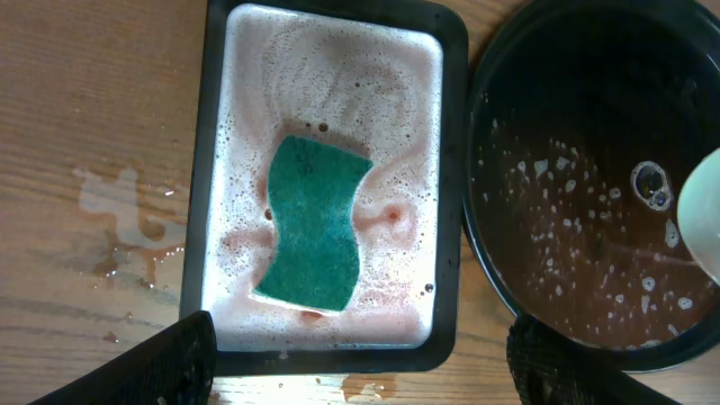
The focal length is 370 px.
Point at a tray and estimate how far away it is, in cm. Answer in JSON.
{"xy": [407, 270], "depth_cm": 29.1}
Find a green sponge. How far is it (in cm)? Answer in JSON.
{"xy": [316, 223], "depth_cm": 26.8}
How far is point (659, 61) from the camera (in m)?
0.36
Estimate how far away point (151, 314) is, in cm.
25.8
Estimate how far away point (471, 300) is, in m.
0.31
